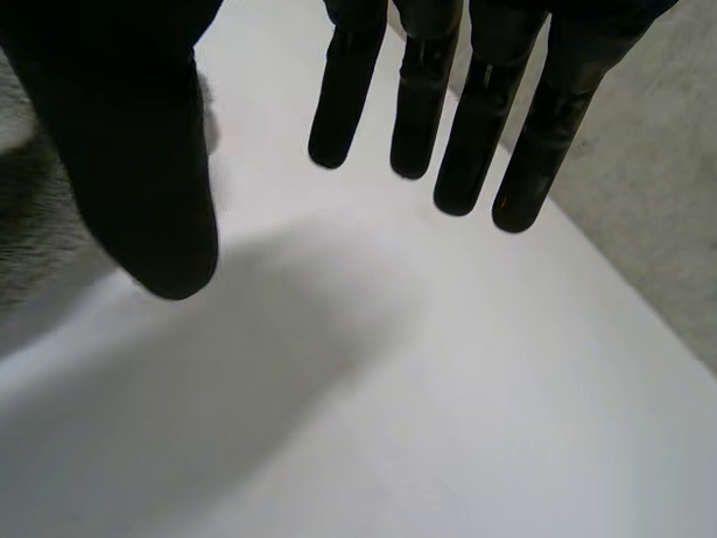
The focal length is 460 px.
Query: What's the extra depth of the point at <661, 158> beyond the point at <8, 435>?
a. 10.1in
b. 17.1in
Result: b.
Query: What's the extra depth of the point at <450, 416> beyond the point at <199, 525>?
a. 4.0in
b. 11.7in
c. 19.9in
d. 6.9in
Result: a.
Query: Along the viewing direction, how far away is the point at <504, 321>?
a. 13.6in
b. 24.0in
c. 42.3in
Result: a.
